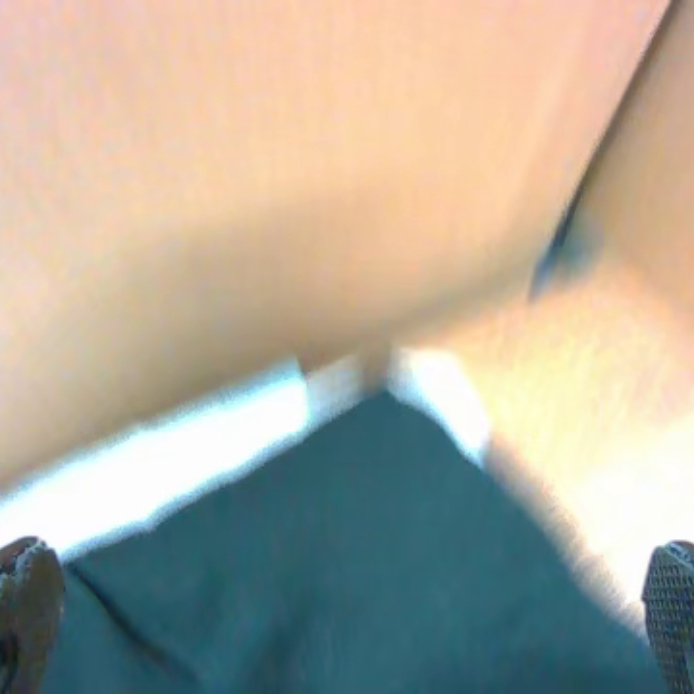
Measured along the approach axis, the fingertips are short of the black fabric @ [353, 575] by 0.18 m.
